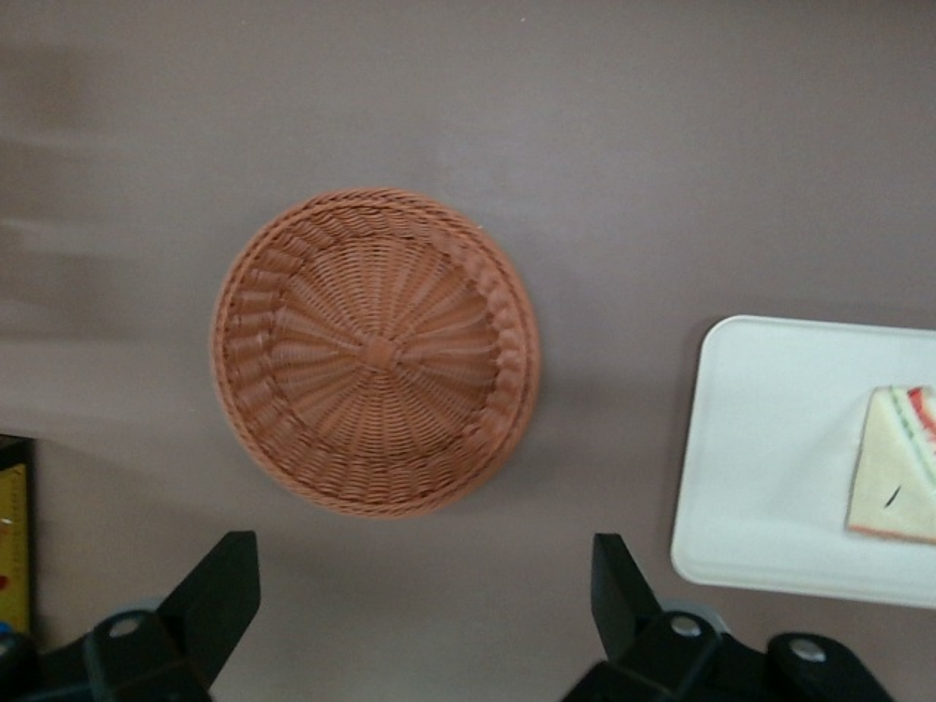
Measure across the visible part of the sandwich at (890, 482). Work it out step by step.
Real size ≈ 14.8 cm
Edges: (890, 386), (890, 537)
Size in pixels = 537 − 386 = 151 px
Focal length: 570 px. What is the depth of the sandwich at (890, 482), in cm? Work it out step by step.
Depth = focal length × real size / size in pixels = 570 × 14.8 / 151 = 55.9 cm
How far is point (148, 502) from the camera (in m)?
0.595
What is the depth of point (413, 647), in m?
0.601
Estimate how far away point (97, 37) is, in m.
0.523
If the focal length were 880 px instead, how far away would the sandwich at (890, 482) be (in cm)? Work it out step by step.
Depth = focal length × real size / size in pixels = 880 × 14.8 / 151 = 86.3 cm
